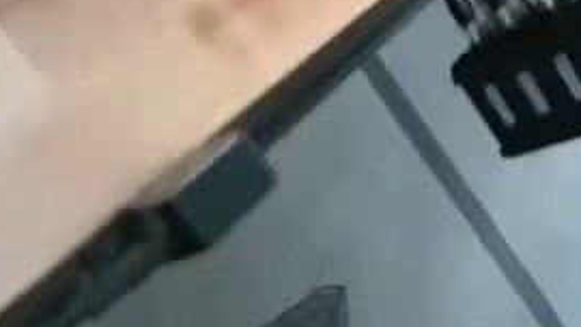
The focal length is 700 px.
In camera coordinates, the spot at (214, 239) has a depth of 10 inches.
Relative to the camera, the spot at (166, 317) sits at a depth of 48 inches.
The distance between the lens and the spot at (33, 302) is 11 inches.
Along the camera's viewing axis, the spot at (216, 186) is 11 inches out.
The spot at (373, 102) sits 62 inches from the camera.
